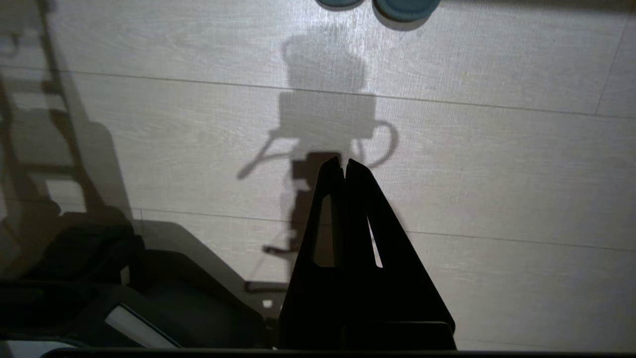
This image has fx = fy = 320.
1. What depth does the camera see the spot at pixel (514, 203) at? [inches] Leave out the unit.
18.5
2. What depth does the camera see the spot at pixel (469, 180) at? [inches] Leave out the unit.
18.2
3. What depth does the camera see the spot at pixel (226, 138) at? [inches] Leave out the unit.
17.9
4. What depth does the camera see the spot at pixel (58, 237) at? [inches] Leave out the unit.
16.2
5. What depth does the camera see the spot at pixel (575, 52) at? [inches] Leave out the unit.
16.0
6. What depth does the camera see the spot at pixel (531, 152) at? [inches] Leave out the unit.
17.6
